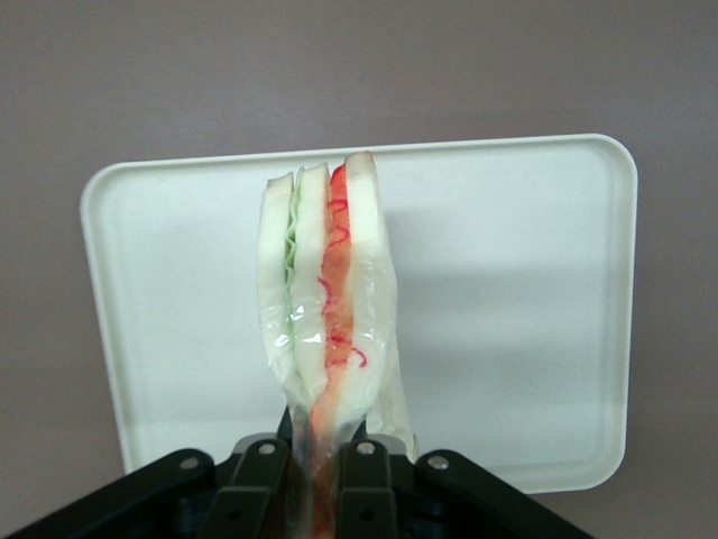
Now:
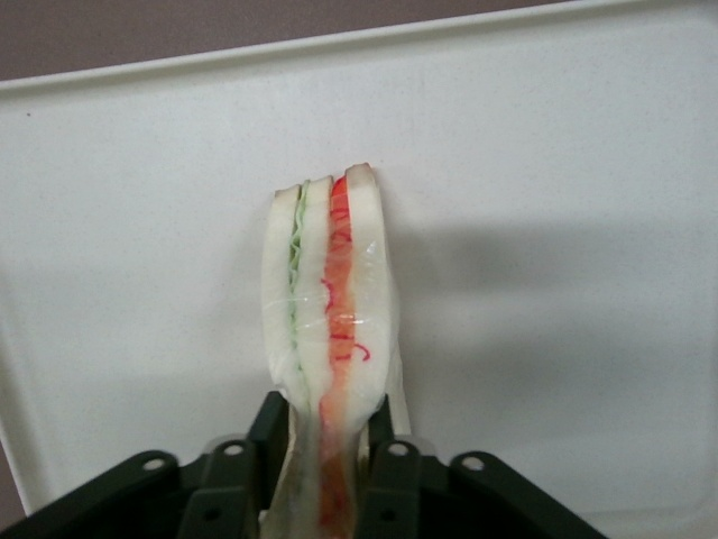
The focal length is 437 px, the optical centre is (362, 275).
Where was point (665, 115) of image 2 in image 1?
[568, 204]
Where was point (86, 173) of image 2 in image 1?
[197, 219]
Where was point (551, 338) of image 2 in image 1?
[498, 342]
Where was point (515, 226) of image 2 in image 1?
[476, 267]
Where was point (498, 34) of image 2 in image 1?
[469, 150]
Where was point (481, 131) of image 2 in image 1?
[457, 207]
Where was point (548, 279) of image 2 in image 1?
[496, 302]
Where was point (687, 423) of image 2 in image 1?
[584, 402]
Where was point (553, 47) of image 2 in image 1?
[501, 160]
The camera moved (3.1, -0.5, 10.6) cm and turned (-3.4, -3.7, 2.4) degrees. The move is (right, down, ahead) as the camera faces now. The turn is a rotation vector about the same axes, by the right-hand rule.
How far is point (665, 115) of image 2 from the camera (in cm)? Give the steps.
Match in image 1: (568, 204)
Lens distortion: small
Corrected for the turn = (568, 204) rotated by (3.4, 3.7, -2.4) degrees = (603, 165)
Disparity in x = 603 − 665 = -62 px
Pixels from centre = 603 − 362 = 241 px
Depth = (focal length × move right − pixels from centre × move ahead) / disparity = (437 × 3.1 − 241 × 10.6) / (-62) = (1354.7 − 2554.6) / (-62) = -1199.9 / (-62) = 19.4 cm
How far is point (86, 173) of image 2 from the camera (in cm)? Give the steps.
Match in image 1: (197, 219)
Lens distortion: small
Corrected for the turn = (197, 219) rotated by (3.4, 3.7, -2.4) degrees = (225, 200)
Disparity in x = 225 − 86 = 139 px
Pixels from centre = 225 − 362 = -137 px
Depth = (focal length × move right − pixels from centre × move ahead) / disparity = (437 × 3.1 − (-137) × 10.6) / 139 = (1354.7 − (-1452.2)) / 139 = 2806.9 / 139 = 20.2 cm
